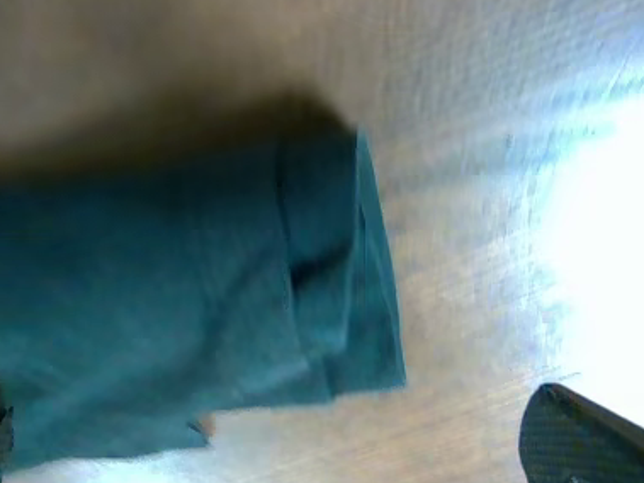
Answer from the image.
Measured left/right from the fingertips, the fabric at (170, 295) sits 1.2 inches to the left.
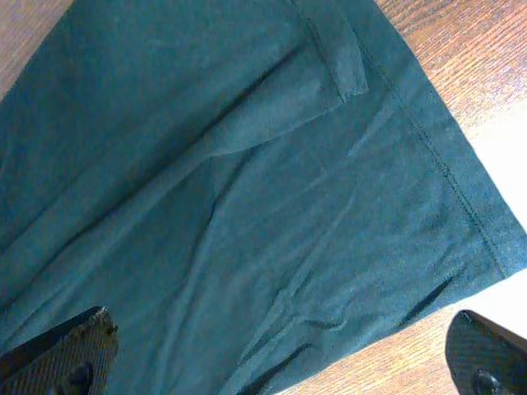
Measured left/right from the fingertips, the dark fabric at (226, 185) sits 1.7 inches to the left.
